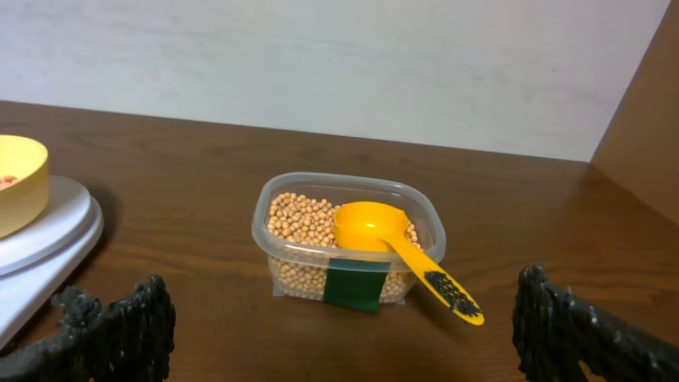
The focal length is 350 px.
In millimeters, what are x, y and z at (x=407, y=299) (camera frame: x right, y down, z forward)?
(65, 100, 312)

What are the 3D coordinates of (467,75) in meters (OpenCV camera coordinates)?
(0.221, -0.190, 0.577)

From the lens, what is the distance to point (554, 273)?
36.5 centimetres

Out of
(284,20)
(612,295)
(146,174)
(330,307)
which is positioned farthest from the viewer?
(284,20)

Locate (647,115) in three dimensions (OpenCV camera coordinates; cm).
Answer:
(51.8, -12.3, 56.7)

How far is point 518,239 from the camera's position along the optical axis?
0.409 metres

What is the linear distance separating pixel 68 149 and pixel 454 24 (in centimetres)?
59.7

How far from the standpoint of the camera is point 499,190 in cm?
50.8

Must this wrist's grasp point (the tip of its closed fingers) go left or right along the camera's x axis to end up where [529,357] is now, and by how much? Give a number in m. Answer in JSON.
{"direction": "right", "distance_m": 0.048}

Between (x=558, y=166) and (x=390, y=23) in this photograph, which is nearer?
(x=390, y=23)

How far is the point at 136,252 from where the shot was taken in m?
0.326

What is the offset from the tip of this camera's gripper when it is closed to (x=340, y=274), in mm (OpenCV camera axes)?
(3, 31, 170)

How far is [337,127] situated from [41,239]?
0.440 metres

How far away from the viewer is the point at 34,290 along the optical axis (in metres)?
0.253

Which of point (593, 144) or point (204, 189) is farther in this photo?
point (593, 144)

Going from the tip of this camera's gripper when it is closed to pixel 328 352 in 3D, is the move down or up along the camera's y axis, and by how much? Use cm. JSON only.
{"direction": "down", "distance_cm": 8.9}

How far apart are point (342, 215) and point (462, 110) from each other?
40.7 cm

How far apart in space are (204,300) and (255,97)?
0.382 meters

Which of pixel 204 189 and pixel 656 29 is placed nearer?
pixel 204 189

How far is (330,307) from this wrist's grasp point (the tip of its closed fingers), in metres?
0.212

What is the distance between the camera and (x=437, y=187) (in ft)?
1.629

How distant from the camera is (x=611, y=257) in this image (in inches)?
15.77

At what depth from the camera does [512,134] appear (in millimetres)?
636

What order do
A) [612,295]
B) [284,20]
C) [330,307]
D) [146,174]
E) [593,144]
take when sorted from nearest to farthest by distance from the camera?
[330,307] → [612,295] → [146,174] → [284,20] → [593,144]

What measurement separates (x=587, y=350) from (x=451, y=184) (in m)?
0.465

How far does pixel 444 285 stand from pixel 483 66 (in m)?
0.472

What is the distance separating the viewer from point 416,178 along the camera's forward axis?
51.1 centimetres
